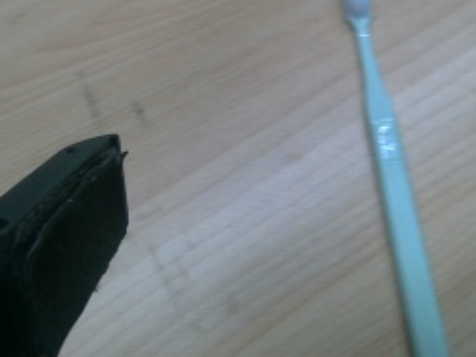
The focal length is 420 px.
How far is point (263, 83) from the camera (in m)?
0.208
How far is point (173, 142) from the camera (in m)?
0.202
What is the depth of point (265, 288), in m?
0.174
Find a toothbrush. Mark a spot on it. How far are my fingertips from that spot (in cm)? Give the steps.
Where the fingertips would meet: at (302, 154), depth: about 11.4 cm
Toothbrush: at (388, 175), depth: about 18.2 cm
Forward = object depth - fingertip depth = 18.2 - 11.4 = 6.8 cm
Right of the fingertips: about 4.4 cm
Down from the fingertips: about 1.4 cm
Distance = sqrt(forward^2 + right^2 + down^2) = sqrt(6.8^2 + 4.4^2 + 1.4^2) = 8.2 cm
